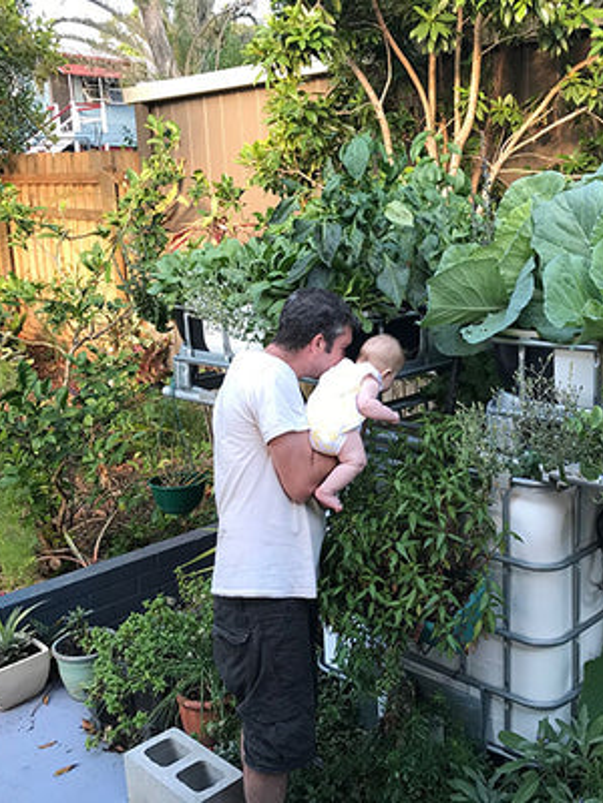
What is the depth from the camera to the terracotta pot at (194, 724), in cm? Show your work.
Edge pixels: (206, 700), (206, 745)
Actual size across the line of sight ≈ 14.3 cm
Apparent size = 745 − 700 = 45 px
Focal length ≈ 870 px
Depth = focal length × actual size ÷ apparent size = 870 × 14.3 ÷ 45 = 276.5 cm
